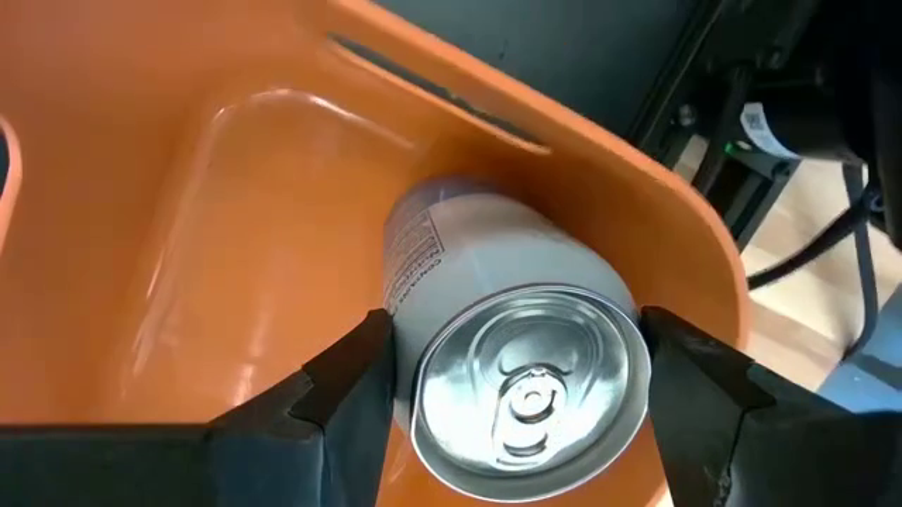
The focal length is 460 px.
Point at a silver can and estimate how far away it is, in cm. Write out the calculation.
Position in the image: (524, 368)
Opposite edges: (397, 348), (634, 326)
Apparent span = √((634 − 397)² + (348 − 326)²) = 238 px
Real span ≈ 4.8 cm
Depth = focal length × real span / apparent span = 460 × 4.8 / 238 = 9.3 cm
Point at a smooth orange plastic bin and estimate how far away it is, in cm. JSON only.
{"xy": [223, 147], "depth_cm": 18.6}
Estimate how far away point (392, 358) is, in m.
0.094
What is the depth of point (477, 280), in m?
0.090
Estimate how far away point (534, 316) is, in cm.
9.0
